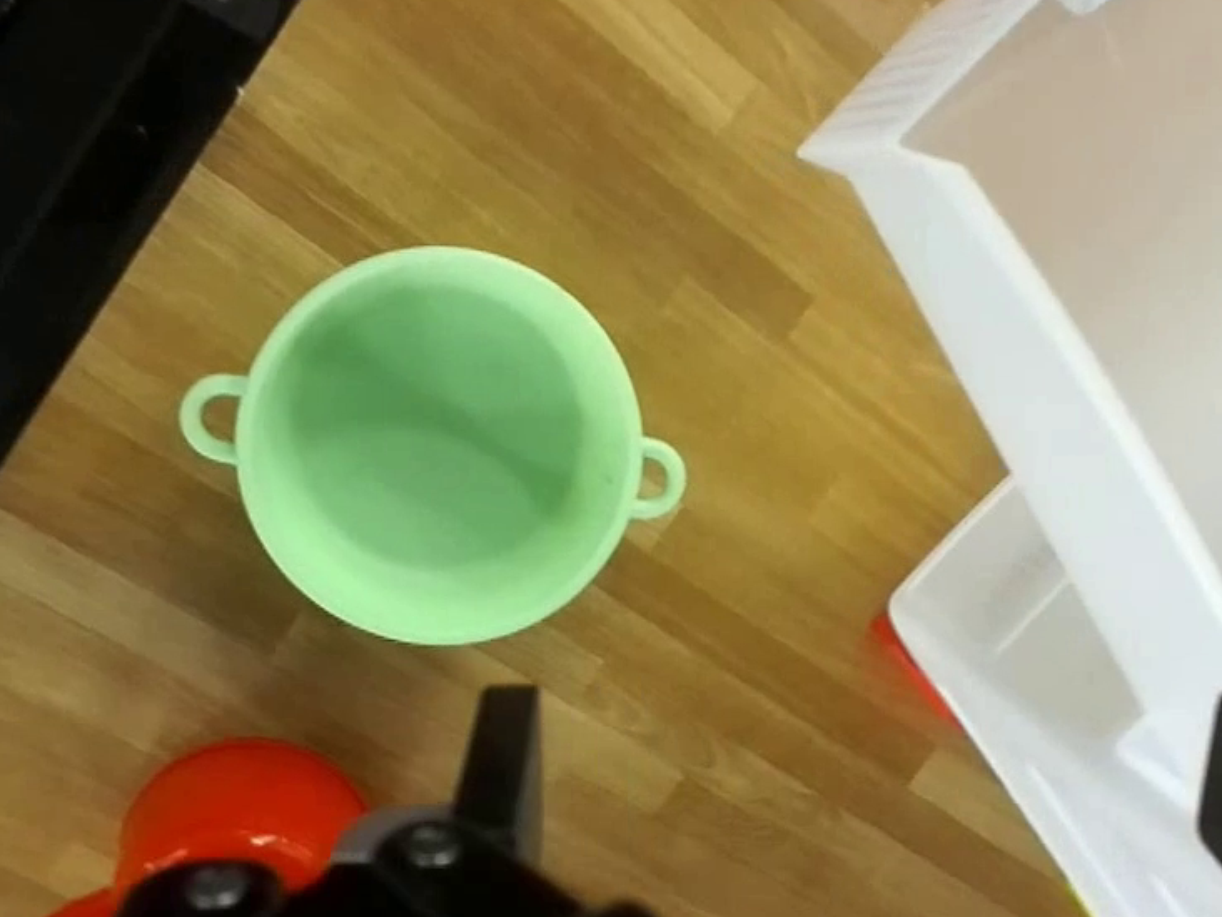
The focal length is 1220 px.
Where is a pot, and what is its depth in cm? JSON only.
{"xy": [434, 451], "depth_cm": 52.2}
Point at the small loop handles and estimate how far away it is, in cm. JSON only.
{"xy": [676, 476], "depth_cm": 51.5}
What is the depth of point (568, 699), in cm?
57.9
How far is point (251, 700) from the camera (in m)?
0.550
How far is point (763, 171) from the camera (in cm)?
52.0
